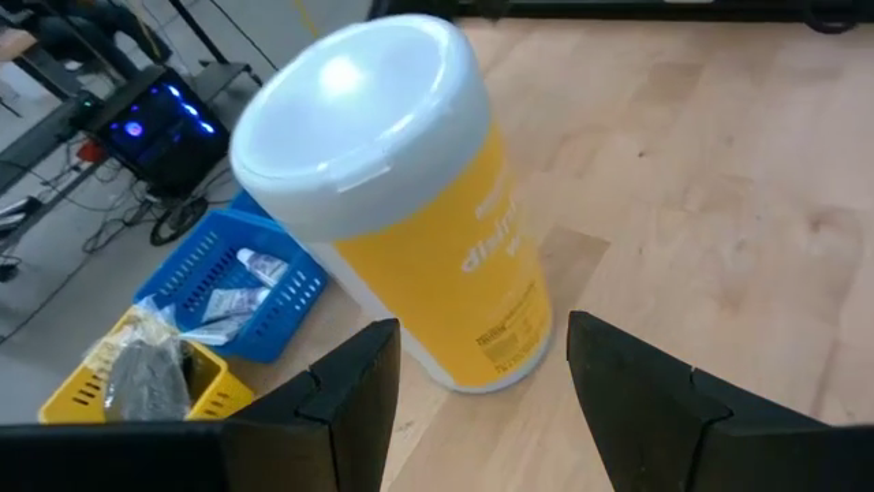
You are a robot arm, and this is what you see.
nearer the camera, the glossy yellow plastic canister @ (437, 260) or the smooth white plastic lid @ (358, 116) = the smooth white plastic lid
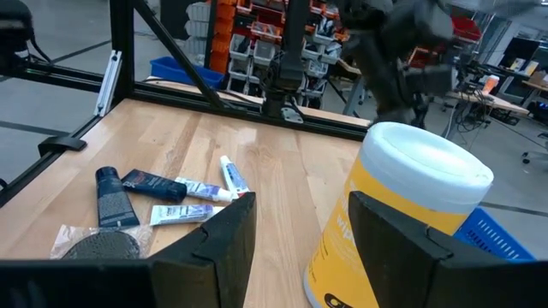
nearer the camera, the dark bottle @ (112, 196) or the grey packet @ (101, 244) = the grey packet
